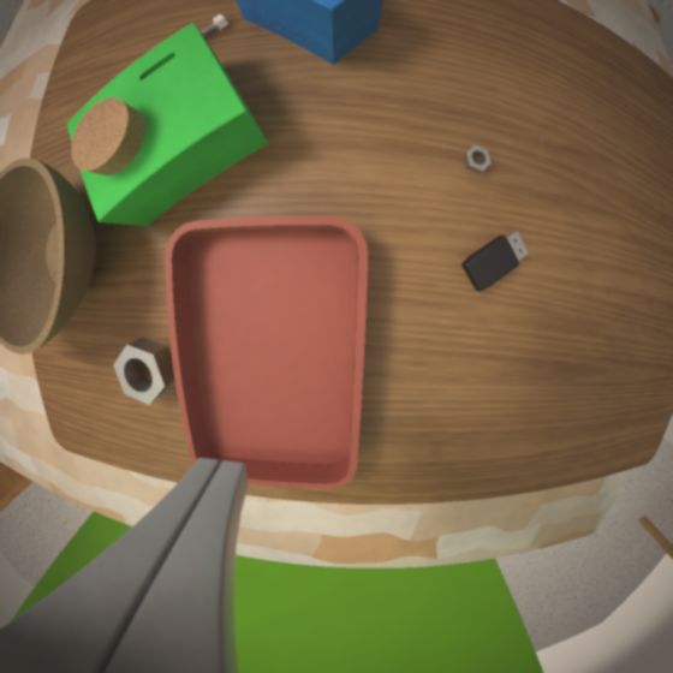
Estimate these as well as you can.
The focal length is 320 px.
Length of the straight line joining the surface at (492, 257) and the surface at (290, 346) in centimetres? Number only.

11.5

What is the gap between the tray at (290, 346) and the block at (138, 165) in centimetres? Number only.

2.1

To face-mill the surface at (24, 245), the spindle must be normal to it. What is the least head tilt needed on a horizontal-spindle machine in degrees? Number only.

35

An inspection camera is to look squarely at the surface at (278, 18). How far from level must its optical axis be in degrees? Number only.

0

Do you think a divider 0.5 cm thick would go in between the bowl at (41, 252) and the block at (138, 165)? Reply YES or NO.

YES

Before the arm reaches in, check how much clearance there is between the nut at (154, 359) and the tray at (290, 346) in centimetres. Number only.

1.1

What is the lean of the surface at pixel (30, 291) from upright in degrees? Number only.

34

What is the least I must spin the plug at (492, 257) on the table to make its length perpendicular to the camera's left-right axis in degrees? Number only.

54

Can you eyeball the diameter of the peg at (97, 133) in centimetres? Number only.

3.4

